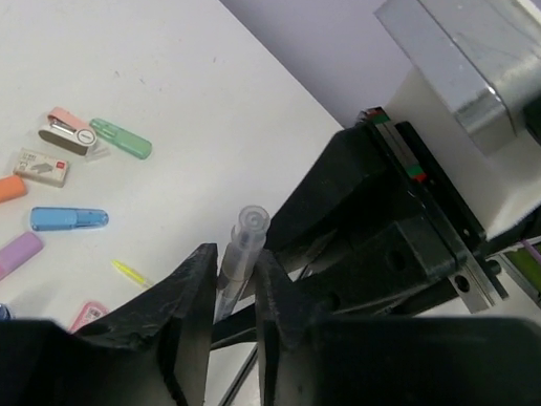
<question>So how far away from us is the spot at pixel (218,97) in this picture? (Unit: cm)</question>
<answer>approximately 67.5cm</answer>
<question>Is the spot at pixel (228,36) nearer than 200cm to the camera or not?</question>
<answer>yep</answer>
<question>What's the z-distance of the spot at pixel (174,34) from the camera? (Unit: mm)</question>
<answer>approximately 675mm</answer>
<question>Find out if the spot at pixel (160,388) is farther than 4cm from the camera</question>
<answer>yep</answer>
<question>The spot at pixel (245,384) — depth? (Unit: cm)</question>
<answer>approximately 51.4cm</answer>
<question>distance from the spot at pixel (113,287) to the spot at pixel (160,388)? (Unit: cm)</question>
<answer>approximately 45.2cm</answer>
